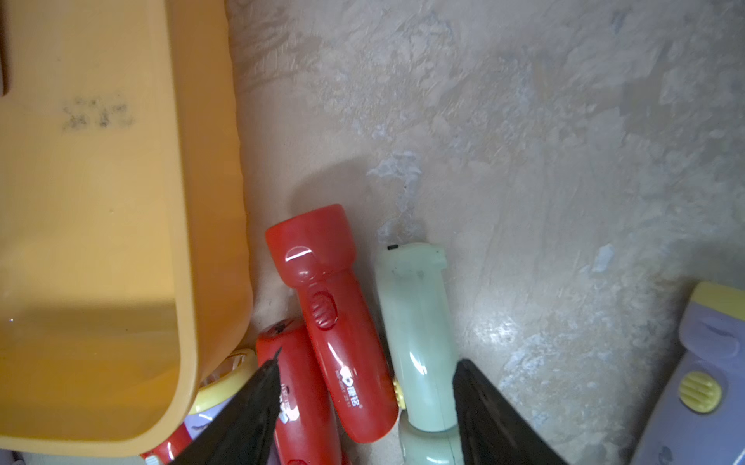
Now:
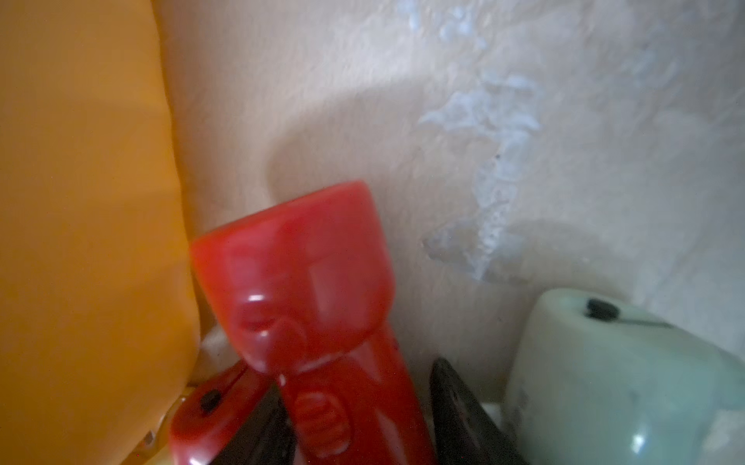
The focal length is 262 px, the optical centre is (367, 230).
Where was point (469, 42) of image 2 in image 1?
[385, 138]
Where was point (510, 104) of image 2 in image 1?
[406, 163]
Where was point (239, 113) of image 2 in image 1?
[277, 177]
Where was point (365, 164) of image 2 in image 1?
[342, 196]
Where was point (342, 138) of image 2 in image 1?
[330, 185]
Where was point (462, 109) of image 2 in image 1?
[386, 167]
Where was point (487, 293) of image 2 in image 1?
hidden
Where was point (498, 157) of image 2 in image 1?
[405, 187]
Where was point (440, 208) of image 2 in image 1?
[382, 215]
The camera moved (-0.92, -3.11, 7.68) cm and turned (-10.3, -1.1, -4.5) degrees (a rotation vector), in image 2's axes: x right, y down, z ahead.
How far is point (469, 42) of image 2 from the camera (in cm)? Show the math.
Same point in image 1: (385, 138)
Lens distortion: small, but non-square pixels can throw off triangulation
Depth by eye ≈ 7.2 cm
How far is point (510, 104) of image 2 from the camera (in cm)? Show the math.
Same point in image 1: (406, 163)
Lens distortion: small, but non-square pixels can throw off triangulation
Depth by eye ≈ 7.4 cm
